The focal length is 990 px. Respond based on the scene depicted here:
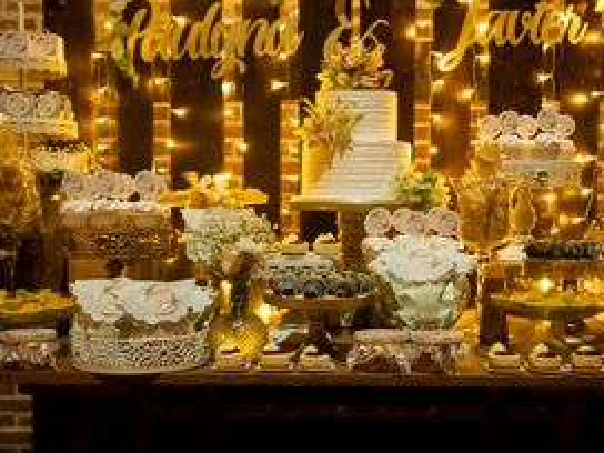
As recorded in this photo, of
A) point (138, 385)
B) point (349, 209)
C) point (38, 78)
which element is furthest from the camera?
point (38, 78)

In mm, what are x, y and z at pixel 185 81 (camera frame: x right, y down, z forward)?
(-697, -870, 6018)

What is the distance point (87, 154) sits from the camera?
4.63 m

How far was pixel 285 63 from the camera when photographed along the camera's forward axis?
6.01 metres

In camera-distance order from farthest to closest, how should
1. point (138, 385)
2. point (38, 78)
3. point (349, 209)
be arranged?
1. point (38, 78)
2. point (349, 209)
3. point (138, 385)

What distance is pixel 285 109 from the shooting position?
19.7 ft

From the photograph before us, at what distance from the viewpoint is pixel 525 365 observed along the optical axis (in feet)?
11.2

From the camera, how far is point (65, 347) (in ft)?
12.0

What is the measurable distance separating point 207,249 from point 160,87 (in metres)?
2.46

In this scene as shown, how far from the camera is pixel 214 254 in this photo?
3692mm

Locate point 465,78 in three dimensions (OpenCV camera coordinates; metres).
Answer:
(0.98, -0.89, 5.96)

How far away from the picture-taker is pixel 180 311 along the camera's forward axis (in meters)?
3.39

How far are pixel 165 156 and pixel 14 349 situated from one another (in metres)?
2.66

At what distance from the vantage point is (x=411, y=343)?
342cm

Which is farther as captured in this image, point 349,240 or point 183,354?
point 349,240

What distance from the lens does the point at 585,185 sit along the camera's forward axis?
601 cm

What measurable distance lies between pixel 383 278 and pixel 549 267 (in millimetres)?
695

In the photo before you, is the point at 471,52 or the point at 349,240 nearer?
the point at 349,240

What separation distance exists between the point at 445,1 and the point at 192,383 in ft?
11.4

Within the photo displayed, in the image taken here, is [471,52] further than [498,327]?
Yes

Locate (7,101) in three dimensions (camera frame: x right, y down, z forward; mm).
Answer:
(-1363, -579, 4676)

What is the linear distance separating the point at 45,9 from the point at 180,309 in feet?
10.5

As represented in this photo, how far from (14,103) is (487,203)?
223 cm
